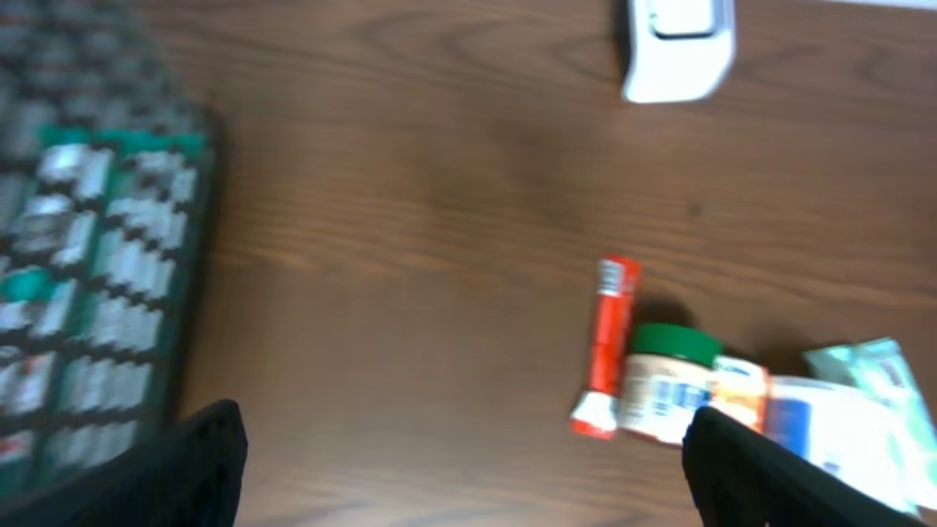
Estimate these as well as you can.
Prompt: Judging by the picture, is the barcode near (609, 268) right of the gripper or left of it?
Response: right

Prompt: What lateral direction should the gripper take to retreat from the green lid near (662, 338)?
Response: left

